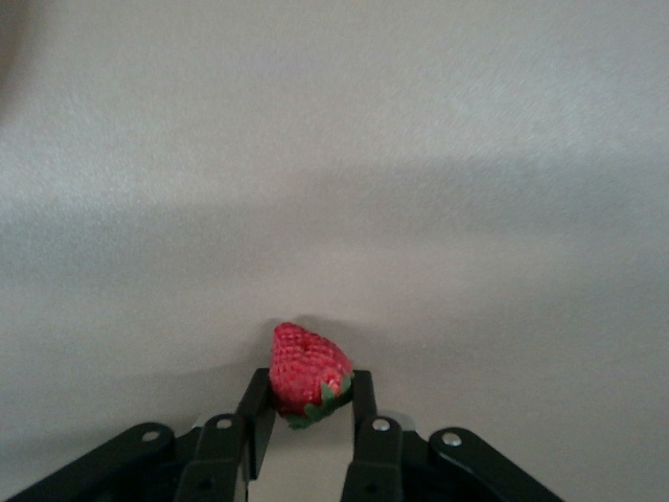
In this picture, how far from the camera is the strawberry? Reply in plain English.
The strawberry sits about 14.1 cm away.
